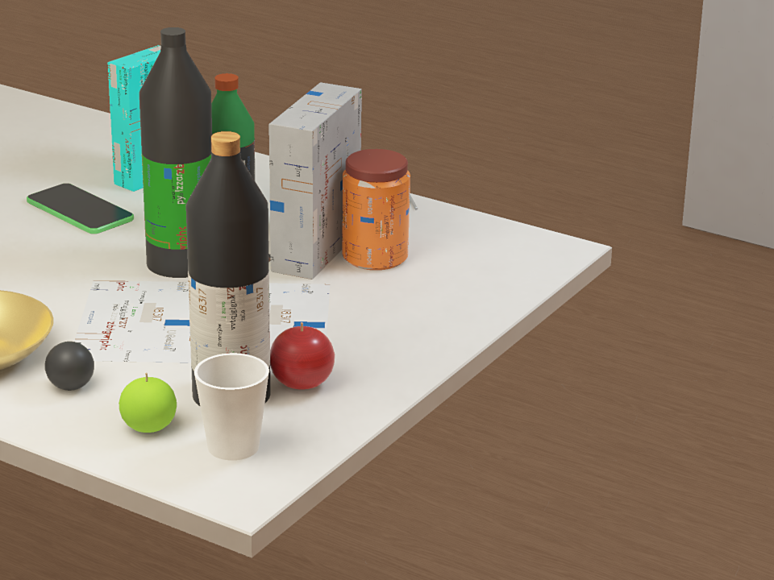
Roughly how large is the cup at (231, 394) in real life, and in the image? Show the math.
Actual span ≈ 11.4 cm
Opposite edges: (231, 354), (231, 460)
Apparent span = 460 - 354 = 106 px
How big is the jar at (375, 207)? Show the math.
Actual span ≈ 15.3 cm
Opposite edges: (375, 270), (376, 149)
Apparent span = √((376 - 375)² + (270 - 149)²) = 121 px
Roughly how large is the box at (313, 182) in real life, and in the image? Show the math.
Actual span ≈ 24.7 cm
Opposite edges: (313, 278), (315, 86)
Apparent span = √((315 - 313)² + (278 - 86)²) = 192 px
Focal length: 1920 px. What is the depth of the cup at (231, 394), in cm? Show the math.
Depth = focal length × actual span / apparent span = 1920 × 11.4 / 106 = 206.5 cm
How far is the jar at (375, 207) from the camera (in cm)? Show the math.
Depth = focal length × actual span / apparent span = 1920 × 15.3 / 121 = 242.8 cm
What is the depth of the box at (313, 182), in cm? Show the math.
Depth = focal length × actual span / apparent span = 1920 × 24.7 / 192 = 247.0 cm
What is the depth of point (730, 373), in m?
3.571
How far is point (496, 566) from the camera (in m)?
3.000
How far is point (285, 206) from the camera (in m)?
2.388
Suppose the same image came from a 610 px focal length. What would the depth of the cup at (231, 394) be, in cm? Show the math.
Depth = focal length × actual span / apparent span = 610 × 11.4 / 106 = 65.6 cm
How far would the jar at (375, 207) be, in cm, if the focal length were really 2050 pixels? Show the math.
Depth = focal length × actual span / apparent span = 2050 × 15.3 / 121 = 259.2 cm
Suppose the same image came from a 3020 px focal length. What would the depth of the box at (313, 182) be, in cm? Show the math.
Depth = focal length × actual span / apparent span = 3020 × 24.7 / 192 = 388.5 cm
